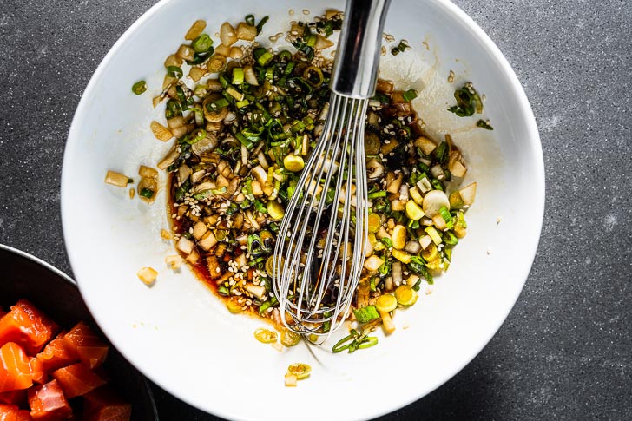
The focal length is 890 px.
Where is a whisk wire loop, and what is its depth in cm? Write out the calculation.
Pixel: (319, 239)
Edges: (306, 332), (349, 98)
Apparent span = sqrt((349 - 306)^2 + (332 - 98)^2) = 238 px
Actual span: about 10.5 cm
Depth = focal length * actual span / apparent span = 890 * 10.5 / 238 = 39.3 cm
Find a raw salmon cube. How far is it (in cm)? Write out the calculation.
Pixel: (77, 379)
Edges: (51, 375), (106, 381)
Apparent span = sqrt((106 - 51)^2 + (381 - 375)^2) = 55 px
Actual span: about 2.4 cm
Depth = focal length * actual span / apparent span = 890 * 2.4 / 55 = 38.8 cm
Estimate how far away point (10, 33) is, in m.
0.396
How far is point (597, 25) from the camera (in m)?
0.404
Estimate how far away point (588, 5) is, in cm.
40.3
